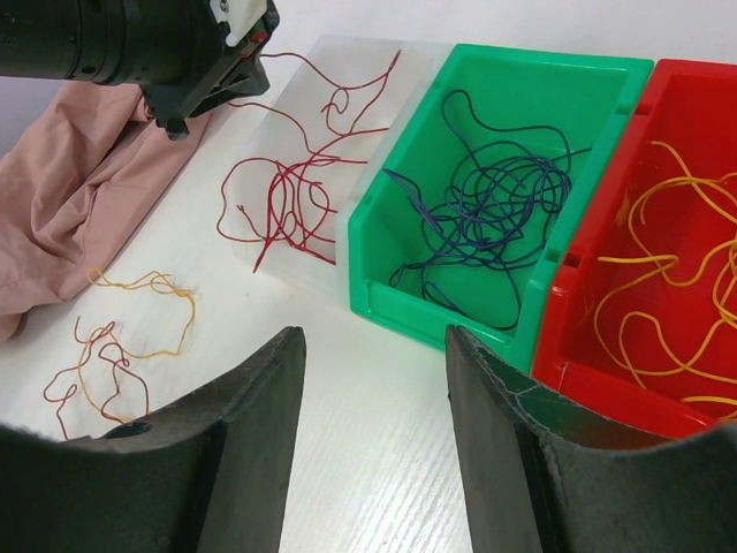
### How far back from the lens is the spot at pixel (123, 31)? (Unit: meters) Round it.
0.22 meters.

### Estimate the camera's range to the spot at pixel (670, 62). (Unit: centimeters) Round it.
I'd estimate 25 centimeters.

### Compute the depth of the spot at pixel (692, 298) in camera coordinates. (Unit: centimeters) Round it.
Approximately 26 centimeters.

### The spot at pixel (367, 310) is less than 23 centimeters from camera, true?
No.

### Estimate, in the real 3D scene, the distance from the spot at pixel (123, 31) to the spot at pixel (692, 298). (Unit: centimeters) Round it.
Estimated: 31 centimeters.

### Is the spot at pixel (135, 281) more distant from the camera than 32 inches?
No.

